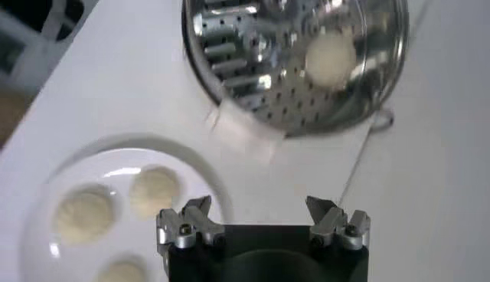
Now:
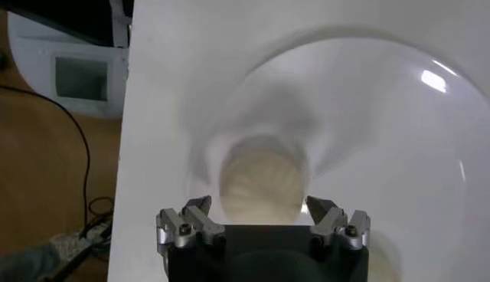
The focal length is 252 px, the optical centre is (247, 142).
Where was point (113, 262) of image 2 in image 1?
out of view
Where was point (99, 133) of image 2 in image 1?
out of view
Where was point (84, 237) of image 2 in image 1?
out of view
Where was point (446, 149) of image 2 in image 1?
[218, 216]
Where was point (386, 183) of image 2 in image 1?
hidden
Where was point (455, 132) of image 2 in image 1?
[224, 208]
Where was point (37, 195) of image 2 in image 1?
out of view
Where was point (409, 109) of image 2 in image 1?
[203, 191]
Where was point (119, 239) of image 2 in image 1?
out of view
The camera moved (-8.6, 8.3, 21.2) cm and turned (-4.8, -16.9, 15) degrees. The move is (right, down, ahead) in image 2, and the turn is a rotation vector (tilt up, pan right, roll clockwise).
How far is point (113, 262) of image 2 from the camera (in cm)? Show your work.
Same point in image 1: out of view, so can't triangulate
Depth by eye ~ 26.6 cm
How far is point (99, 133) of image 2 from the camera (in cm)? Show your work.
Same point in image 1: out of view, so can't triangulate
Depth by eye ~ 88.9 cm
